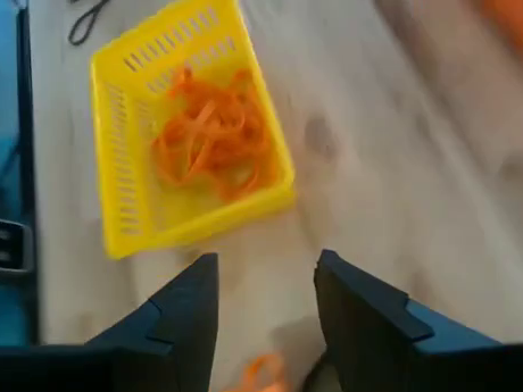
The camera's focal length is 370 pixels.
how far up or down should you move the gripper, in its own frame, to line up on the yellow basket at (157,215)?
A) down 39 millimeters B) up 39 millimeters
A)
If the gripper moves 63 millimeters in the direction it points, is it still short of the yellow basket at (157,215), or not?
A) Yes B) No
A)
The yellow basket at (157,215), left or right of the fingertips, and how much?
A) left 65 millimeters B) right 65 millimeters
A)
